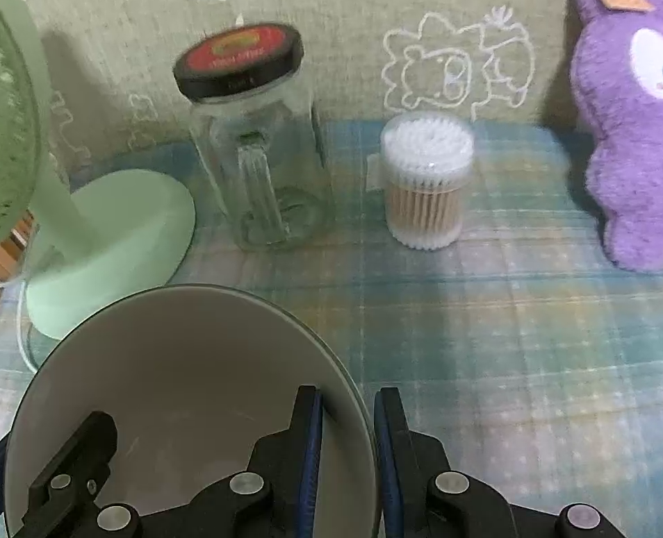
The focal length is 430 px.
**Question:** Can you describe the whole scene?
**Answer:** A table with a blue, green and beige plaid cover stands against a textured wall with white cartoon drawings on it. A clear jar, a tub of cotton swabs, a purple plush toy and a light green object with a rounded base are set along the back. In front, a black gripper has its fingers on either side of the rim of a pale round container.

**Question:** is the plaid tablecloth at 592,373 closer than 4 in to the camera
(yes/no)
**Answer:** No.

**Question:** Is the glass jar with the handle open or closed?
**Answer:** Closed with a lid

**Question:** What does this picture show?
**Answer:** A black gripper holds the rim of a pale round container on a table covered in plaid cloth, with a jar, a tub of cotton swabs and a purple plush toy nearby.

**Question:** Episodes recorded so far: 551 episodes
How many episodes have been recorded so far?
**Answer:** So far, 551 episodes have been recorded.

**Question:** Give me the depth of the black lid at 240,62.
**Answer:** About 8 in.

